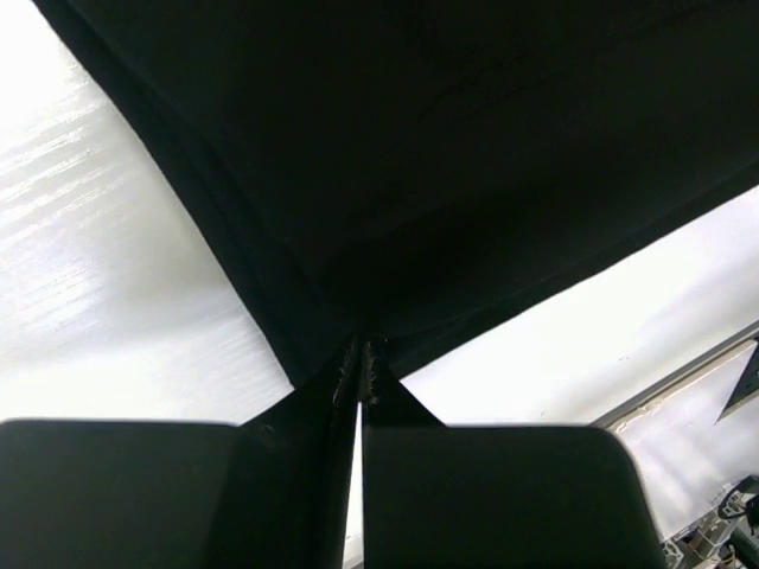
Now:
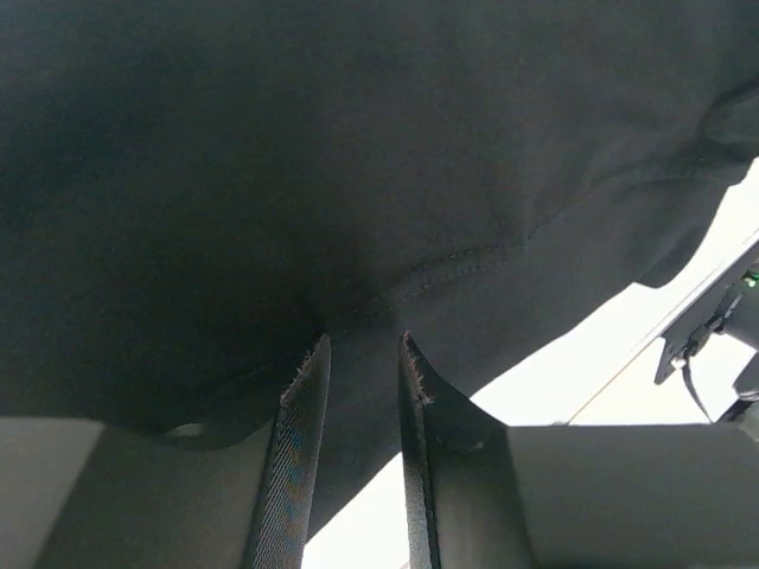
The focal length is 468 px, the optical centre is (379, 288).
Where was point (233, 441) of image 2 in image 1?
on the gripper
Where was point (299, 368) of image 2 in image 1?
on the gripper
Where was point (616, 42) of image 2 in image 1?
out of view
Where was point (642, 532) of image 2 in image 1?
on the gripper
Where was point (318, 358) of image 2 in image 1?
on the gripper
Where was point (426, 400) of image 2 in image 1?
on the gripper
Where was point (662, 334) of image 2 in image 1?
[754, 338]
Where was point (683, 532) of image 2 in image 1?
on the gripper
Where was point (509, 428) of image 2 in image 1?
on the gripper
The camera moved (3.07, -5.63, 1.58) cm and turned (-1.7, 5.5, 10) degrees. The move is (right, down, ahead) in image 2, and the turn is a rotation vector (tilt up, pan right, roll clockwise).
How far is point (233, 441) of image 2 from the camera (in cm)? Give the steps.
Same point in image 1: it moves with the camera, so can't triangulate
Depth by eye ≈ 6.4 cm
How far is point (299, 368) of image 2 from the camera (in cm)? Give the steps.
Same point in image 1: it moves with the camera, so can't triangulate
Depth by eye ≈ 11.2 cm
